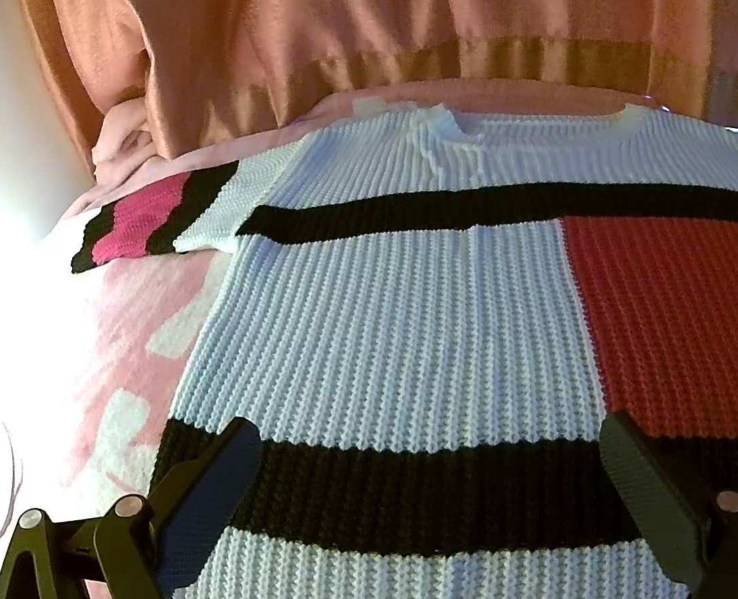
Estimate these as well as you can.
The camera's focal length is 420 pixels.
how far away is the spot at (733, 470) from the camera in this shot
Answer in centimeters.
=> 11.9
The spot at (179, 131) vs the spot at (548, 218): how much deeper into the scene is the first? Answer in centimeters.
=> 20.2
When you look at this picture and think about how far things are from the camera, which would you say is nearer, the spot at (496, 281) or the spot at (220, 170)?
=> spot at (496, 281)
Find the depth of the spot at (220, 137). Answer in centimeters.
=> 49.5
